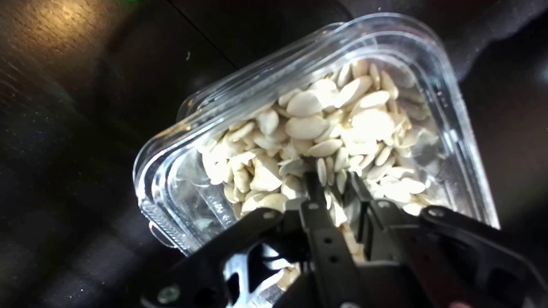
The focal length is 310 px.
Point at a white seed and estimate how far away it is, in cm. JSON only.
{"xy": [305, 128], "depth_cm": 14.6}
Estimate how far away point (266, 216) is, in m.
0.118
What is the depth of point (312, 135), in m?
0.147
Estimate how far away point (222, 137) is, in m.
0.153
